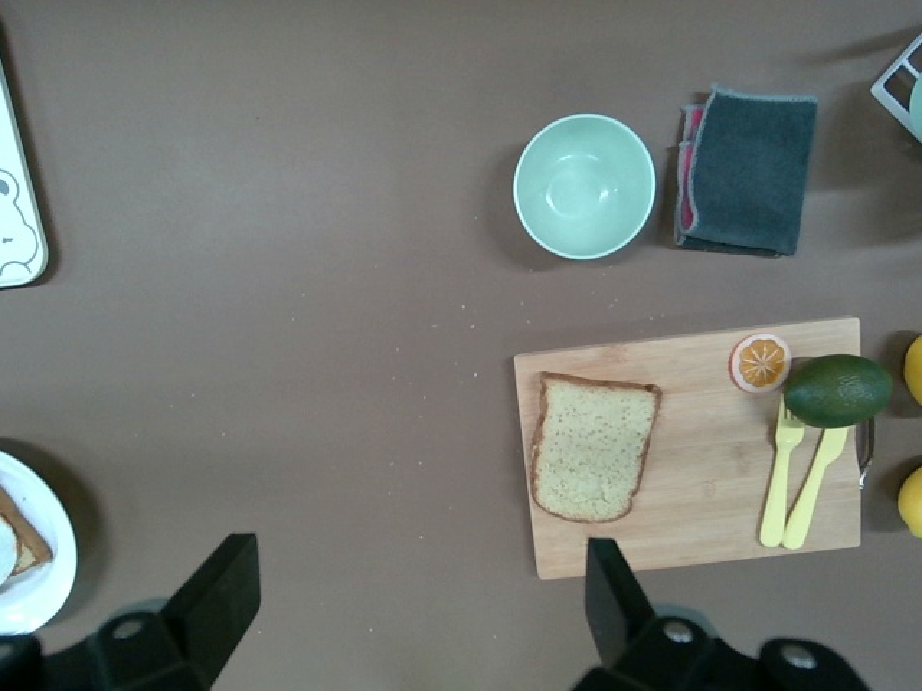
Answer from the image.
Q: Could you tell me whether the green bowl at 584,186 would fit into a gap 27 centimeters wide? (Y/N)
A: Y
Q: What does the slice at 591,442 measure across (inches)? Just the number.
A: 4.4
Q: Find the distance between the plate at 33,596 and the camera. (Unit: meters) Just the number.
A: 0.585
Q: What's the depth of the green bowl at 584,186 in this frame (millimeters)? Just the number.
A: 511
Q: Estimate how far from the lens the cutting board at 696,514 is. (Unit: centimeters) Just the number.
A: 56.4
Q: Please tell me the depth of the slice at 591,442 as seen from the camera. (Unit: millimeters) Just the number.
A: 540
